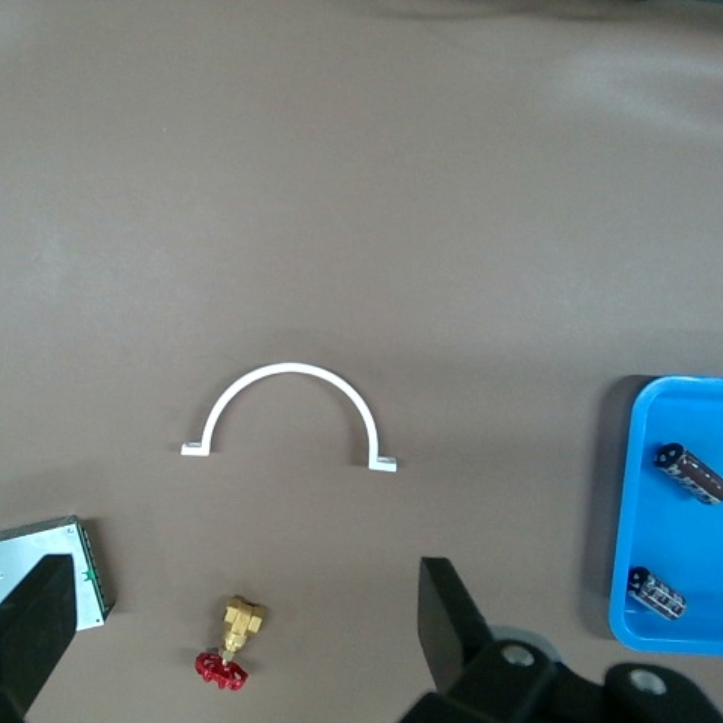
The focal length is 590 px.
What is the white half-round clamp located at column 289, row 368's position relative to the fingertips, in the tool frame?
Estimate: 1.5 centimetres right, 3.0 centimetres up and 36.9 centimetres forward.
